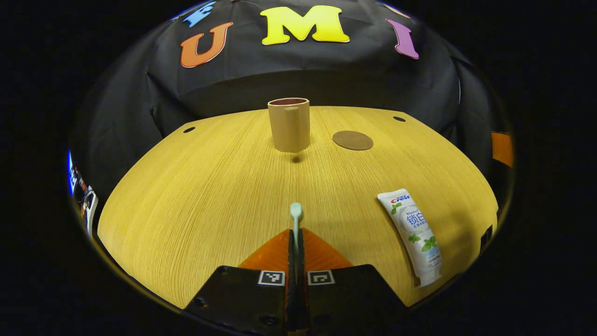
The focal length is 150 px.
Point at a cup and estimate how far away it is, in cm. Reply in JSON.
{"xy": [289, 108], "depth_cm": 18.9}
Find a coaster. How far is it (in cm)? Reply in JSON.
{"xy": [353, 140], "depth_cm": 28.9}
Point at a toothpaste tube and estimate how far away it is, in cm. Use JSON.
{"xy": [411, 223], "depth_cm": 11.6}
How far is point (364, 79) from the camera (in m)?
0.430
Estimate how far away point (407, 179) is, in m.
0.189
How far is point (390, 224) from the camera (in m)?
0.140
